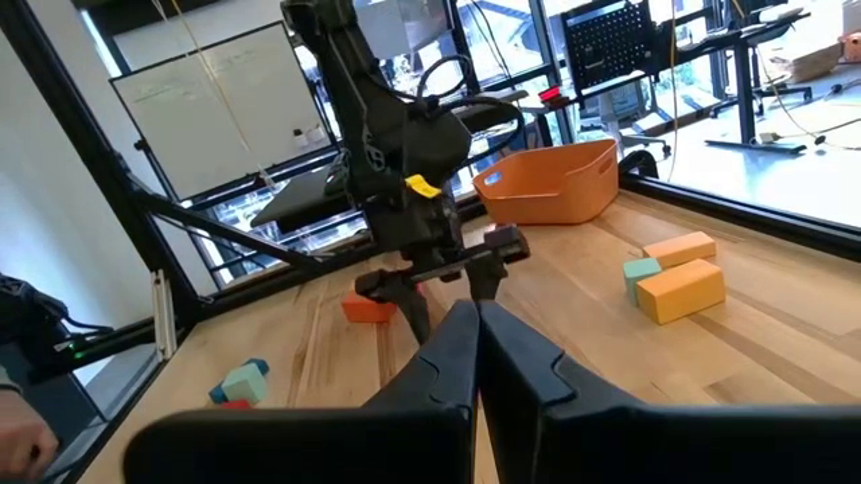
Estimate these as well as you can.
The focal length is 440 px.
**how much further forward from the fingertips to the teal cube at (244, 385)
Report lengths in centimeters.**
Roughly 26.8 cm.

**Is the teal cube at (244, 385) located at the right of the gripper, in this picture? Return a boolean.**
False

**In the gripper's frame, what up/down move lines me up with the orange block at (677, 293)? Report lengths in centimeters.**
Down: 10.6 cm.

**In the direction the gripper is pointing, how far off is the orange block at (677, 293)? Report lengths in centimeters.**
Roughly 22.1 cm.

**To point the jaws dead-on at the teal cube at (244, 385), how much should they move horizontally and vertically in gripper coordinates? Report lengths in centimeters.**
Left: 21.0 cm and down: 23.5 cm.

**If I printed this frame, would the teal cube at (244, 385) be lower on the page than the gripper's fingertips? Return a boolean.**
True.

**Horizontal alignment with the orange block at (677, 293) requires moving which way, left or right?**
Right.

